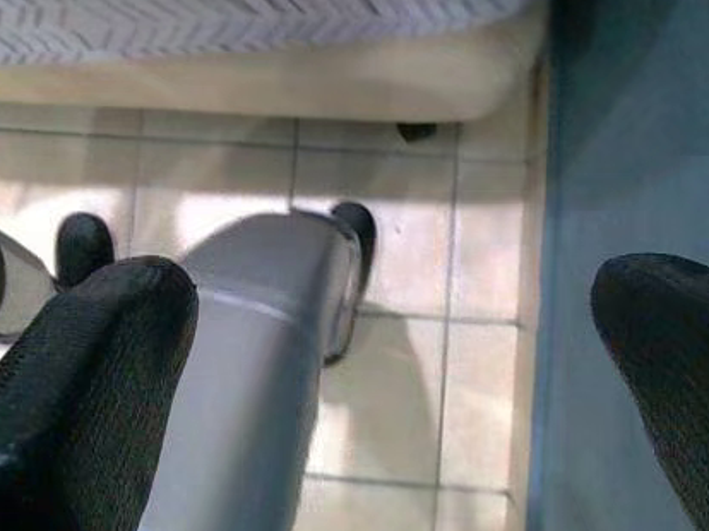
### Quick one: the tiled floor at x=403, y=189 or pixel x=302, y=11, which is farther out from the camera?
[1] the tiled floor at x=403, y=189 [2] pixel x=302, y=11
[1] the tiled floor at x=403, y=189

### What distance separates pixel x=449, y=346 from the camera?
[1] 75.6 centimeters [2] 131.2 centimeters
[1] 75.6 centimeters

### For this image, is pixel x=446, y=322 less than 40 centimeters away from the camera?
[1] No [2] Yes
[1] No

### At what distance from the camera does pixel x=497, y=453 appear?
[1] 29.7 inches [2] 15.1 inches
[1] 29.7 inches

